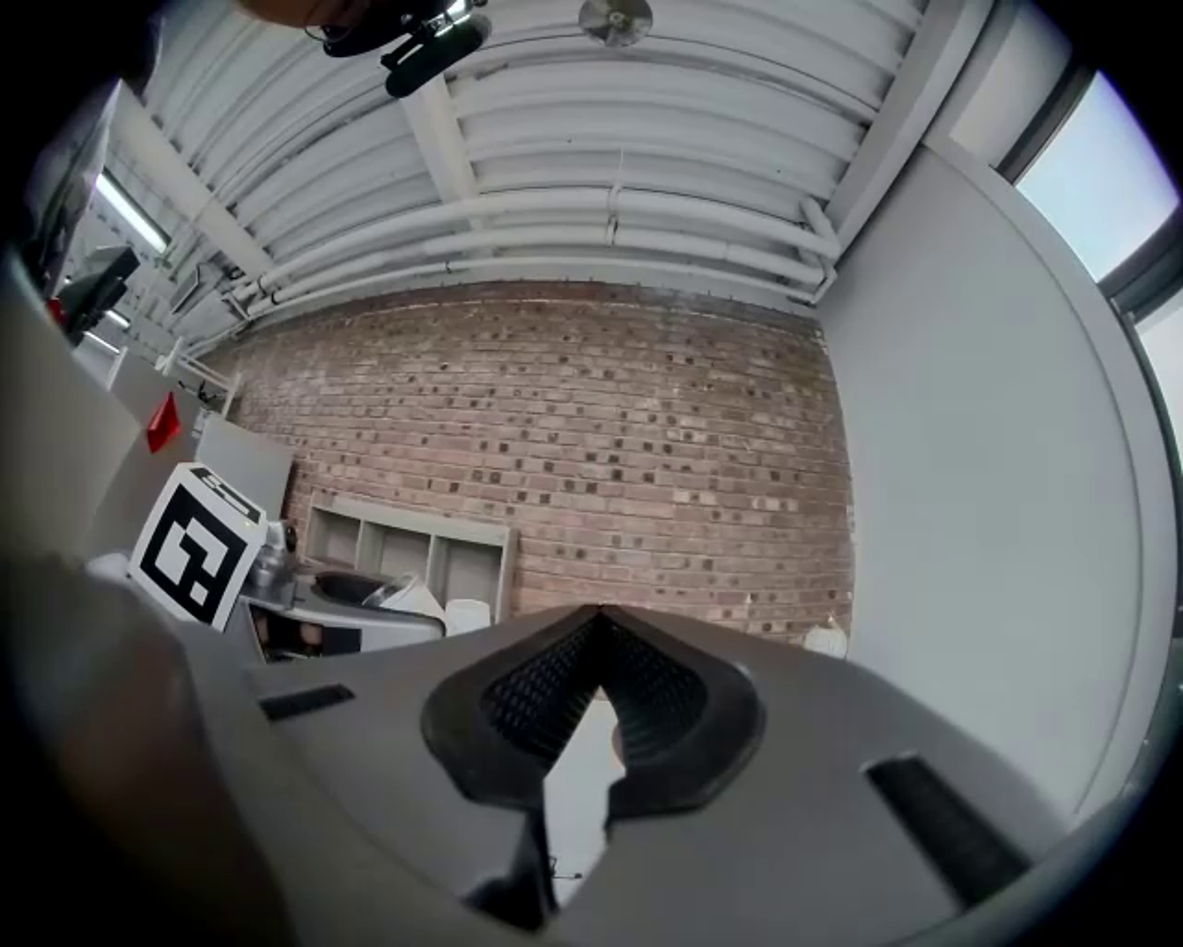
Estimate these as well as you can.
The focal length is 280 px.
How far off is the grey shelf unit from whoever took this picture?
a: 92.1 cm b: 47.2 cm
a
